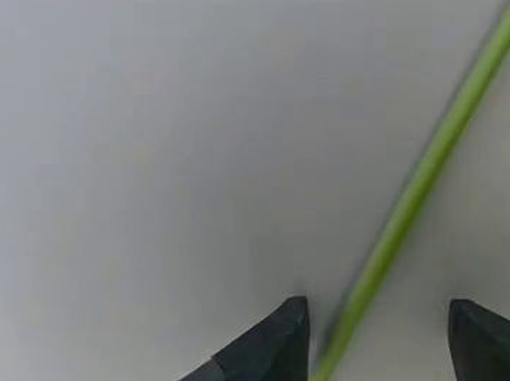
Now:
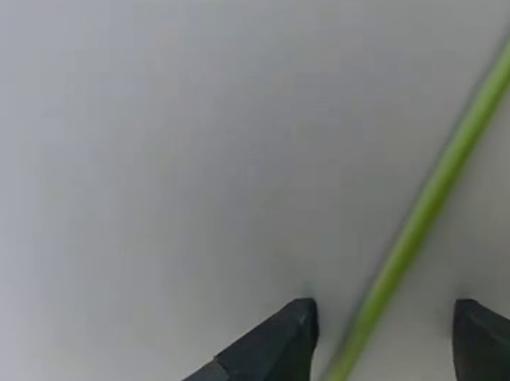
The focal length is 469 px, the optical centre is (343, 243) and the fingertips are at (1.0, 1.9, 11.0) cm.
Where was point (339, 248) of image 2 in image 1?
[324, 246]
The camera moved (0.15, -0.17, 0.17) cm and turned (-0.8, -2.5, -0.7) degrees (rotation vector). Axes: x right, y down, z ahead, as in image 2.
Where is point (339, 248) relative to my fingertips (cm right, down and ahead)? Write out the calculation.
In image 1: (324, 246)
Lens distortion: small
Corrected for the turn = (324, 246) rotated by (0.8, 2.5, 0.7) degrees = (344, 239)
Disparity in y = 239 - 248 = -9 px, too small to triangulate
Estimated depth ≈ 10.2 cm
Right of the camera = (x - centre x) × depth / focal length = (339 - 343) × 10.2 / 469 = -0.1 cm
Down from the camera = (y - centre y) × depth / focal length = (248 - 243) × 10.2 / 469 = 0.1 cm
From the fingertips = (right, down, depth) - fingertips = (-0.1, 0.1, 10.2) - (1.0, 1.9, 11.0) = (-1.1, -1.8, -0.8) cm
Between the fingers? no
